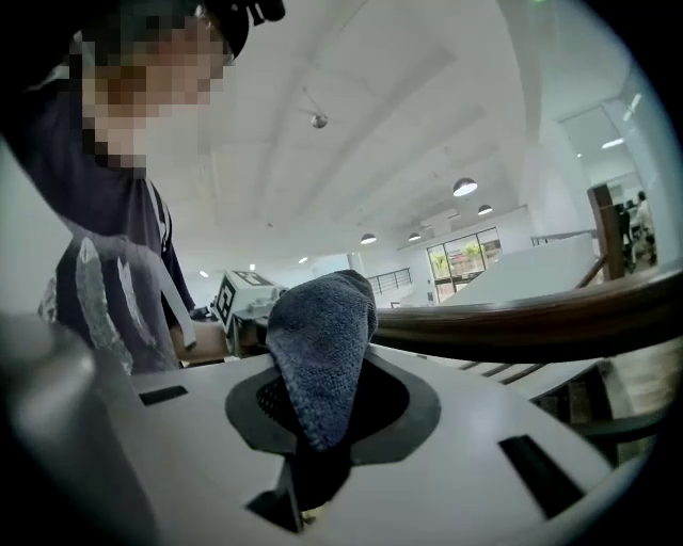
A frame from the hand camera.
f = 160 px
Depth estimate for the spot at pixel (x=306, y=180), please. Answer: The camera is 3.390 m from the spot at pixel (x=306, y=180).
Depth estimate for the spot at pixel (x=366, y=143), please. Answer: The camera is 2.612 m from the spot at pixel (x=366, y=143).
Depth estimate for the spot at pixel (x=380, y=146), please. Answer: The camera is 2.695 m from the spot at pixel (x=380, y=146).
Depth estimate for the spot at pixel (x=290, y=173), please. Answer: The camera is 3.069 m from the spot at pixel (x=290, y=173).
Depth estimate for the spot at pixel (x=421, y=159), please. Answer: The camera is 3.007 m from the spot at pixel (x=421, y=159).
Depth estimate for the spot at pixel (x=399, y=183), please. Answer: The camera is 3.837 m from the spot at pixel (x=399, y=183).
